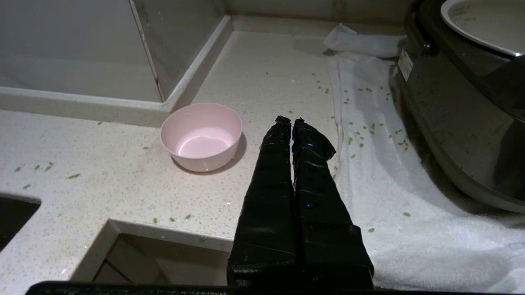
**Question:** How wide is the pink bowl at 201,130 from the gripper's point of view?
[A] 6cm
[B] 3cm
[C] 1cm
[D] 12cm
**Answer:** D

**Question:** Which of these is closer to the viewer: the pink bowl at 201,130 or the white towel at 445,242?
[A] the white towel
[B] the pink bowl
**Answer:** A

